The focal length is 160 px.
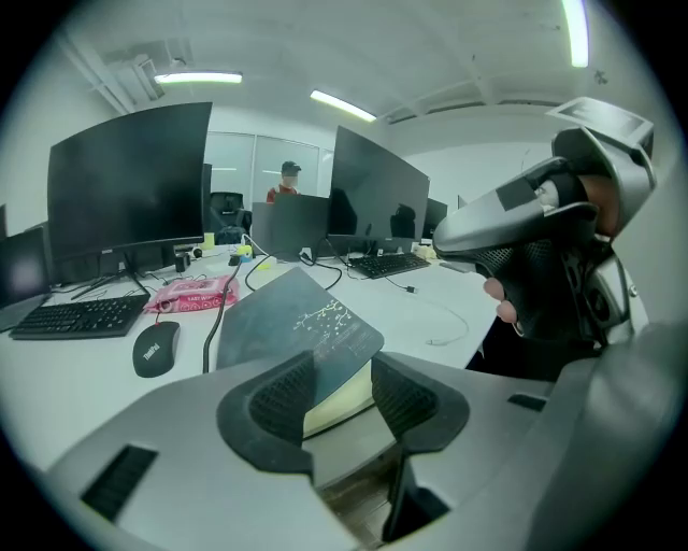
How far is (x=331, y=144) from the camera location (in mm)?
3158

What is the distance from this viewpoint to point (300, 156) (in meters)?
2.877

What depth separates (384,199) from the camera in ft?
2.045

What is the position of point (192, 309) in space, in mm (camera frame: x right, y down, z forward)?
(-270, 67, 226)

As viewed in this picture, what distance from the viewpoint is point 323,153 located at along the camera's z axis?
3.138 m

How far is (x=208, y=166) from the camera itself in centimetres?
64.7

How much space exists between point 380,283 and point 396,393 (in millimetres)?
396

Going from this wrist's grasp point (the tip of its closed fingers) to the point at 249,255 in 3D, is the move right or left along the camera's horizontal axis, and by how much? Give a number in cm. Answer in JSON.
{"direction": "left", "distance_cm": 30.3}

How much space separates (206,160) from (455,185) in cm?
470.2

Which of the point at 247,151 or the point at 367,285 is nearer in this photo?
the point at 367,285

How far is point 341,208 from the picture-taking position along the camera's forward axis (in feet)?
1.702

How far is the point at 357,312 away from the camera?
11.74 inches

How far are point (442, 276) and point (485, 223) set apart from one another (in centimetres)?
60.9

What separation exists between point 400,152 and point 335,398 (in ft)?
16.416

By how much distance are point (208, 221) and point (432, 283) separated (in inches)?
46.05

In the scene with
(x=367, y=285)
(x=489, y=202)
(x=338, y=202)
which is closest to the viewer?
(x=489, y=202)

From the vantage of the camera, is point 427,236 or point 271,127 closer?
point 427,236

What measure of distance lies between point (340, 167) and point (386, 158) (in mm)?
242

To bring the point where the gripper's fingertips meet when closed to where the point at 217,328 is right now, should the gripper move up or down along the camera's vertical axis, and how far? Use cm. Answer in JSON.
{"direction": "down", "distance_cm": 3.1}

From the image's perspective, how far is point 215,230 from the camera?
1174 mm

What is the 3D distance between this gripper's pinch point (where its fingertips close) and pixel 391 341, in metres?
0.139

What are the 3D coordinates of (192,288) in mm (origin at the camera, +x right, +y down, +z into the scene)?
(-288, 33, 245)

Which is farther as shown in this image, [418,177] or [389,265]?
[418,177]

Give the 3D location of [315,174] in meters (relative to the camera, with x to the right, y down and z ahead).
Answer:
(-0.606, -2.071, 3.161)

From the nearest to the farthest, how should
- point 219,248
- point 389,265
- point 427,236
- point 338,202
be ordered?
point 338,202 < point 389,265 < point 219,248 < point 427,236

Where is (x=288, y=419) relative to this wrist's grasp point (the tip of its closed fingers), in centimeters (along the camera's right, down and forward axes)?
(-4.1, 3.5, -3.5)

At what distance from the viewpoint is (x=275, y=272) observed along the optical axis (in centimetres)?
48.1
